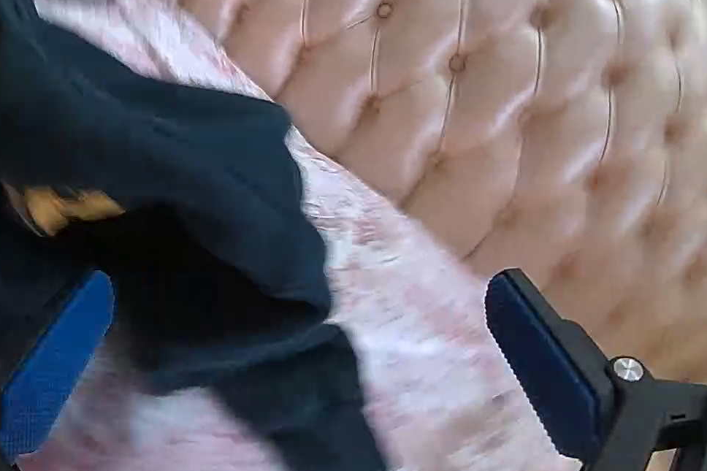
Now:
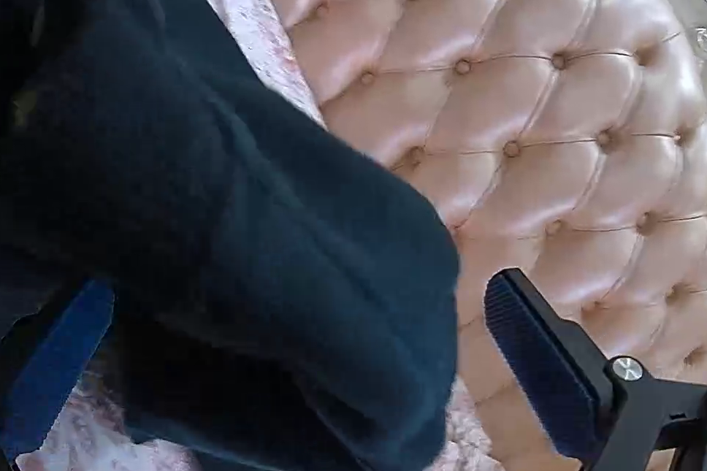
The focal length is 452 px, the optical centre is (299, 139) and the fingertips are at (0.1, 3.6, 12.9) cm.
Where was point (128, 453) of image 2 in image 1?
[161, 409]
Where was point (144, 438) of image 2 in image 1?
[171, 390]
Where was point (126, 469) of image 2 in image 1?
[166, 423]
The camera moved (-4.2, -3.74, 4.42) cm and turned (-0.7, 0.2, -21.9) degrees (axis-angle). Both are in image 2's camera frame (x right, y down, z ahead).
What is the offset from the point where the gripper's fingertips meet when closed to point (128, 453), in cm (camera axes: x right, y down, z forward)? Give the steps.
Match in image 1: (161, 409)
Lens distortion: too large to triangulate
Depth by eye: about 15.4 cm
Right of the camera: about -7.6 cm
Down from the camera: about 13.9 cm
Offset = (right, down, depth) - fingertips = (-7.6, 13.9, 15.4) - (0.1, 3.6, 12.9) = (-7.7, 10.3, 2.5) cm
Between the fingers? no
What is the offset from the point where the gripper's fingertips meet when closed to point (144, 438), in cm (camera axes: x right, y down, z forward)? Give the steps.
Match in image 1: (171, 390)
Lens distortion: too large to triangulate
Depth by eye: about 15.7 cm
Right of the camera: about -6.8 cm
Down from the camera: about 13.0 cm
Offset = (right, down, depth) - fingertips = (-6.8, 13.0, 15.7) - (0.1, 3.6, 12.9) = (-6.9, 9.4, 2.8) cm
Between the fingers? no
